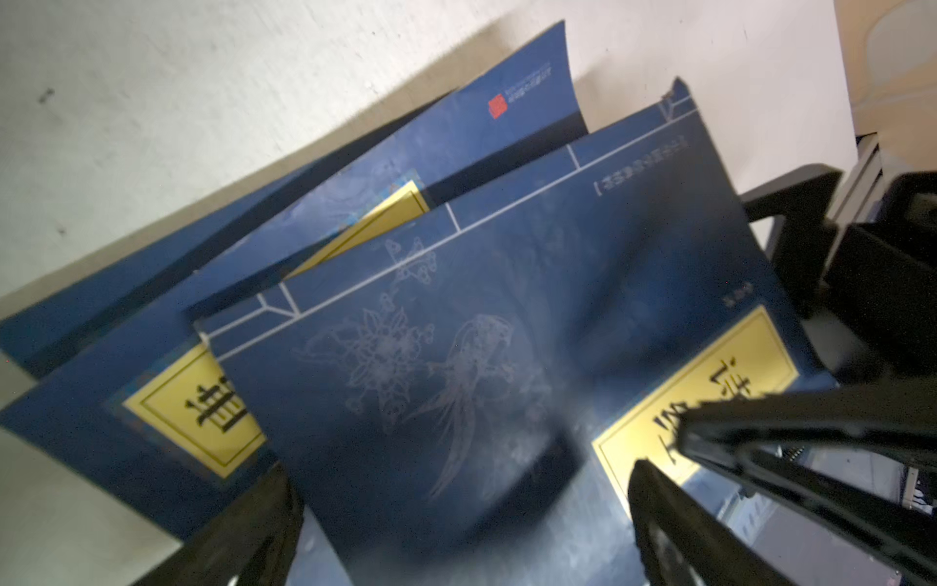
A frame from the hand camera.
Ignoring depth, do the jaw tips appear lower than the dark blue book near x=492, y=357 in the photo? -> Yes.
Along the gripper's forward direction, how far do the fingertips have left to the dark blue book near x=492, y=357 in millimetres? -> 27 millimetres.
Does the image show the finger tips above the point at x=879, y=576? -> Yes.
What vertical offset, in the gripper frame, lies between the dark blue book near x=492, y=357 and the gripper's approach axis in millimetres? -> 20 millimetres up.
